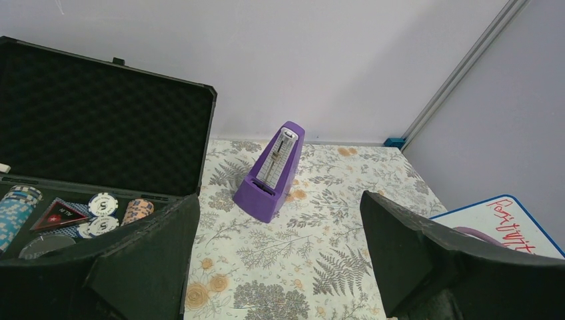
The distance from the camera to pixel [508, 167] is 75.3 centimeters.
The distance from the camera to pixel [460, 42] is 77.2 centimeters.
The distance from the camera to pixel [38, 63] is 44.3 centimeters.
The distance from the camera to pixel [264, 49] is 60.2 centimeters.
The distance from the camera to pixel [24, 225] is 38.0 centimeters.
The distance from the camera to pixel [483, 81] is 80.0 centimeters.
